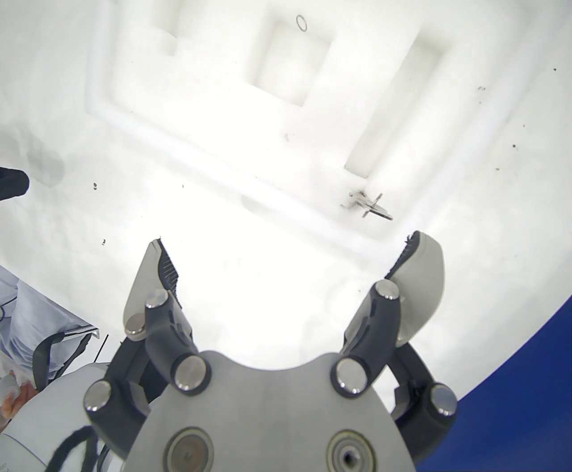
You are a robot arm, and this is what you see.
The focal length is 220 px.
Report the depth value at the spot at x=126, y=143. Roughly is fine. ~0.23 meters
At what distance from the camera does the white foam tray at x=128, y=121 appear? Roughly is fine. ~0.18 meters
How far is the spot at x=225, y=183 from where the picture was taken? Roughly is fine. ~0.18 meters
How far would I have to move to get from the white foam tray at x=128, y=121 to the spot at x=265, y=75 in a straight line? Roughly is fine. ~0.12 meters
Which of the spot at x=398, y=100 and the spot at x=199, y=131 is the camera farther from? the spot at x=199, y=131
What is the distance between the camera and the spot at x=409, y=171? Roughly is fine. ~0.15 meters
the depth at the spot at x=265, y=75? Roughly is fine. ~0.15 meters
How far is the spot at x=409, y=171 away from the spot at x=225, y=183? Roughly is fine. ~0.15 meters
